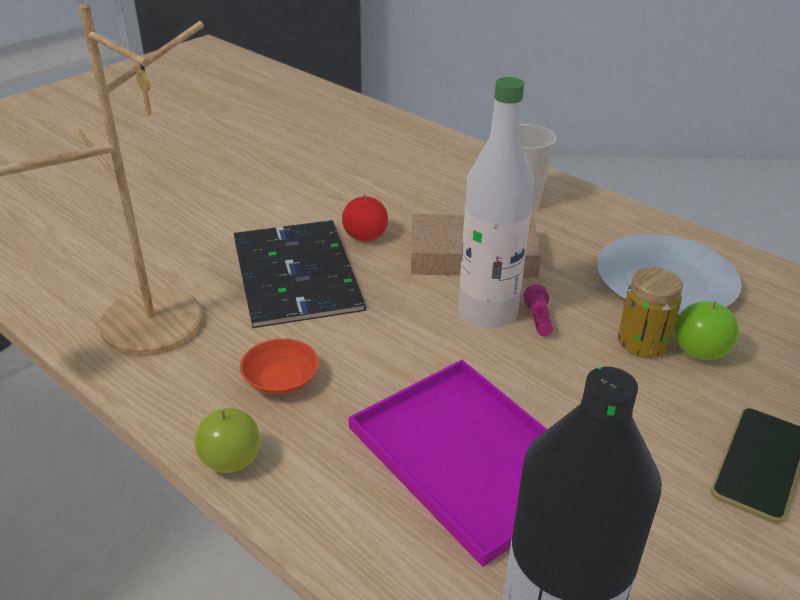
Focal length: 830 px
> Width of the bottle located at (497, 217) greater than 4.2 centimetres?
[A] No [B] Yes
B
